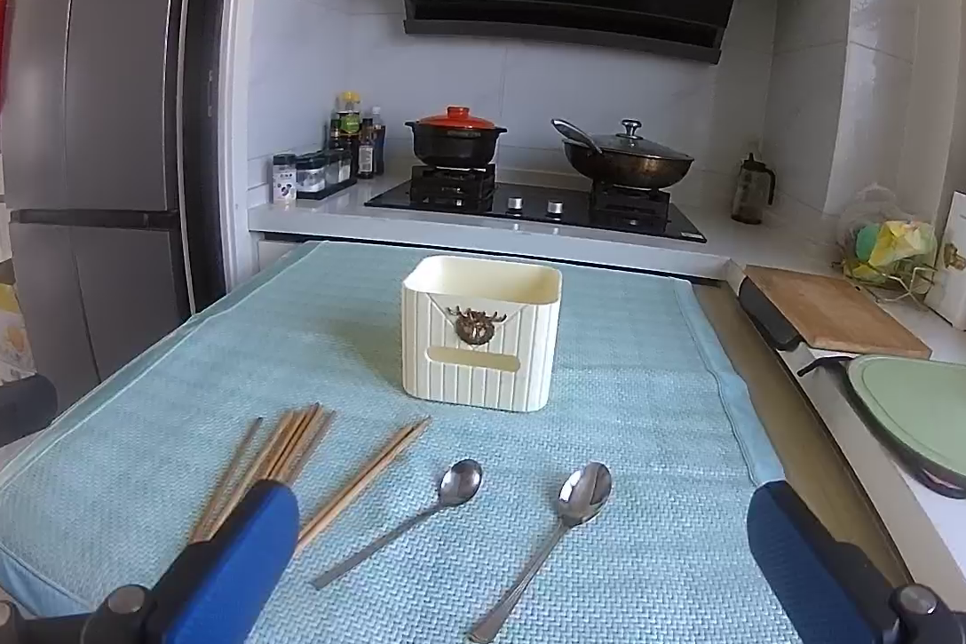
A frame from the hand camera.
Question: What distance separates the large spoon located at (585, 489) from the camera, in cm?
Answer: 44.0 centimetres.

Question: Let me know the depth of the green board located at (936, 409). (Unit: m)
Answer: 0.475 metres.

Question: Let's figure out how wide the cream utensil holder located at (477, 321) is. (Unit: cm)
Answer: 15.6 centimetres.

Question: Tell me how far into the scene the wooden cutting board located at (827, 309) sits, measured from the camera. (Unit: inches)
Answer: 28.8 inches.

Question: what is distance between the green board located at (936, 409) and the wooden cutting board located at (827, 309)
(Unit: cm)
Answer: 28.3 centimetres.

